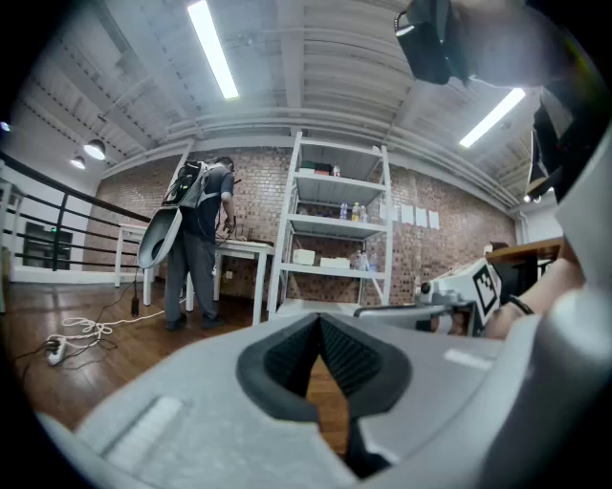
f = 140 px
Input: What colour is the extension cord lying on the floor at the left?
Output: The cord is white.
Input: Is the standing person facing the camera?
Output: No, the standing person has their back mostly turned to the camera.
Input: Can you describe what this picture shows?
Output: A fisheye view over a gripper shows a room with brick walls, where a person wearing a backpack stands at a table beside a metal shelving unit, and another person's arm is visible at the right.
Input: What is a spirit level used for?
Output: A spirit level is used to check whether a surface is perfectly horizontal or vertical.
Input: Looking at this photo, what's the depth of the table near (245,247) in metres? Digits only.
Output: 1.12
